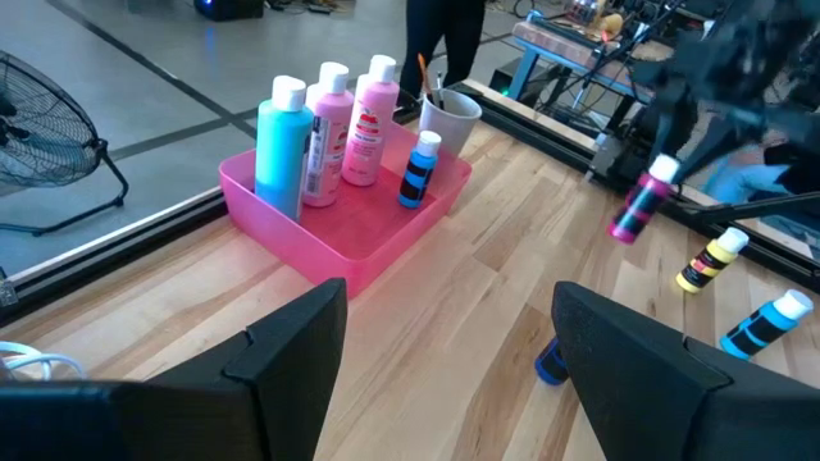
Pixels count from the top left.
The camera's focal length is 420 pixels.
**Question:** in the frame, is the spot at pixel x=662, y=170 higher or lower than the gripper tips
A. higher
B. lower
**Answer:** A

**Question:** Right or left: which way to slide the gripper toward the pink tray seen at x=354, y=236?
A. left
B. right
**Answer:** A

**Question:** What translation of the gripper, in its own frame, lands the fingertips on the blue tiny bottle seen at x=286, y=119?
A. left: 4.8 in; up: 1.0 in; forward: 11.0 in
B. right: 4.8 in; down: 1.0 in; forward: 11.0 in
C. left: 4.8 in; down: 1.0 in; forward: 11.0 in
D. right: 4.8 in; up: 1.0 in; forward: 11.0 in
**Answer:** A

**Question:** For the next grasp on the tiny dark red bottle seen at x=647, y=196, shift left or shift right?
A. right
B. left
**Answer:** A

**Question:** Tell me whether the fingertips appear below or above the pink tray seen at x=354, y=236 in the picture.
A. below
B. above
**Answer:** A

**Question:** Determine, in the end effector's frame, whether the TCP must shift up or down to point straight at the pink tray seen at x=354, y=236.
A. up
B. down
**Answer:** B

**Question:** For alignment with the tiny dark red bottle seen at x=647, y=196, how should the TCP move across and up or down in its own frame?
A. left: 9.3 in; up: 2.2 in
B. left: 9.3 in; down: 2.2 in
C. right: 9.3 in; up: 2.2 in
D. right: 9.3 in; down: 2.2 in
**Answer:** D

